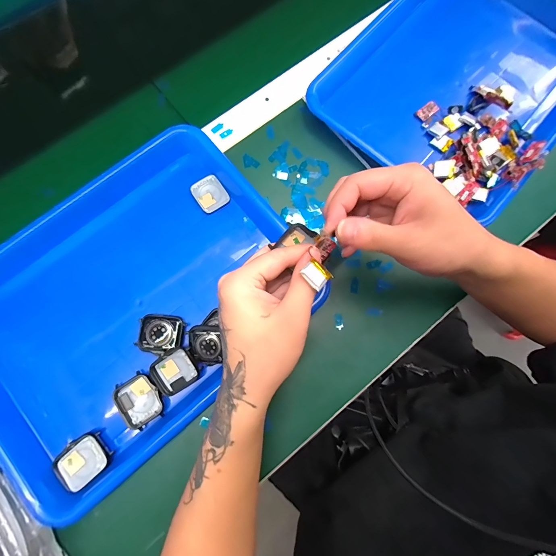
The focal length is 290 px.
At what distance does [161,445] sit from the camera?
290mm

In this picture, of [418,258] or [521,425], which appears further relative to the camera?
[521,425]

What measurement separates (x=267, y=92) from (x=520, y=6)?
345 millimetres

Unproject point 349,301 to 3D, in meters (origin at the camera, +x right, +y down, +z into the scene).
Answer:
(0.078, 0.025, 0.318)

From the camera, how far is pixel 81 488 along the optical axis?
263 millimetres

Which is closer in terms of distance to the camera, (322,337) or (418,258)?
(418,258)

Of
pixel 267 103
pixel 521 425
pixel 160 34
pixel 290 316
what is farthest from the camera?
pixel 160 34

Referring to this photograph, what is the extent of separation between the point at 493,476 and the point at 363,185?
280mm

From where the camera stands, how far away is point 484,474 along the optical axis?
26.6 cm

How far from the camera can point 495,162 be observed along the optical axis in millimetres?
333

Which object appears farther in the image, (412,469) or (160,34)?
(160,34)

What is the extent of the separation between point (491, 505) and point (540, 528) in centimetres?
3.3

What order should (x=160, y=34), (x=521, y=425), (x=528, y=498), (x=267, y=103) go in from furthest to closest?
(x=160, y=34)
(x=267, y=103)
(x=521, y=425)
(x=528, y=498)

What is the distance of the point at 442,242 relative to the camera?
8.01 inches

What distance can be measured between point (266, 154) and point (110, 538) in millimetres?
441

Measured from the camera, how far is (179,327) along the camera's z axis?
293 mm

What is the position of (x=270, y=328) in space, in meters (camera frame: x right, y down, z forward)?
(-0.005, 0.035, 0.198)

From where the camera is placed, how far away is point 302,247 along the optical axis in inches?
8.76

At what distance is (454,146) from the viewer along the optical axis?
33.7 centimetres

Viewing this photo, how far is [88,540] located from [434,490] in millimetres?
336

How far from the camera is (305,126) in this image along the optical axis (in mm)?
352

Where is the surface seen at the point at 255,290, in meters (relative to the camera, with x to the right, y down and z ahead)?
(-0.016, 0.009, 0.203)

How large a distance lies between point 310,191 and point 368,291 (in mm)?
131
